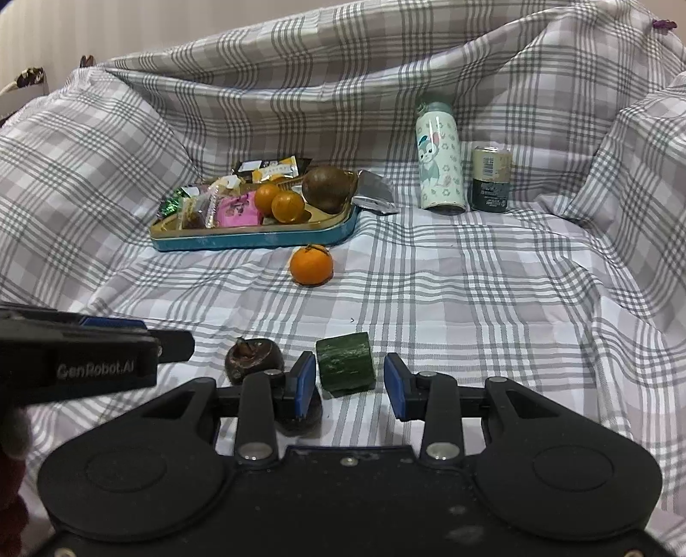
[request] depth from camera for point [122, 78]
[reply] 436 millimeters
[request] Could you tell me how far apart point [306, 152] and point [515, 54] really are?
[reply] 394 millimeters
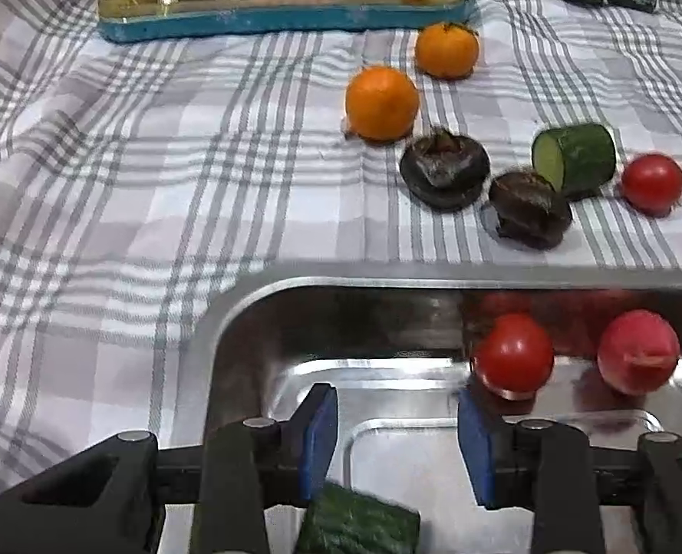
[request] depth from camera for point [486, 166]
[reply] 279 millimeters
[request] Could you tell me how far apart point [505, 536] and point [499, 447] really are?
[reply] 119 millimeters
